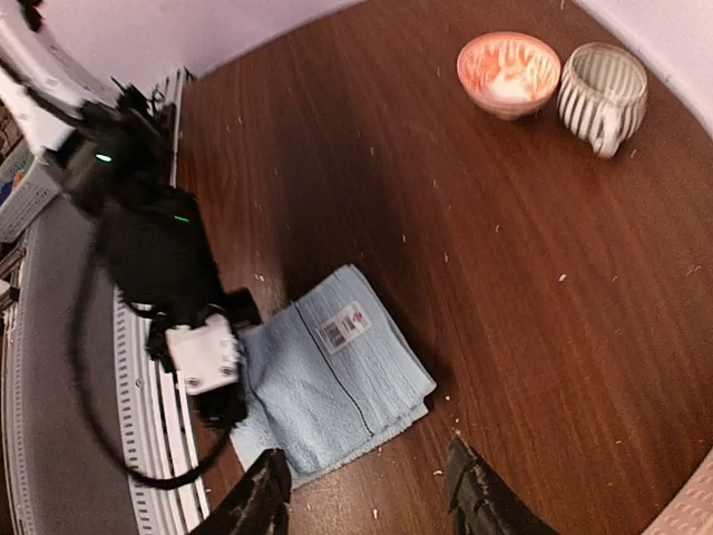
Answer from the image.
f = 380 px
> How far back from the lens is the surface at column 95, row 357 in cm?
44.2 cm.
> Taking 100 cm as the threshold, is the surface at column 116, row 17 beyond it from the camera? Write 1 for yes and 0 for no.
0
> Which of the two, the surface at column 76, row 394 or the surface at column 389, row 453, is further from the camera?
That would be the surface at column 76, row 394.
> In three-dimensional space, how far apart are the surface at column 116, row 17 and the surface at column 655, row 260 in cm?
Close to 91.4 cm.
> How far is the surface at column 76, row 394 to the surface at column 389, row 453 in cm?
Straight line: 47.0 cm.
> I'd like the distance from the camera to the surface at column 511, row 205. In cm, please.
Depth: 35.5 cm.
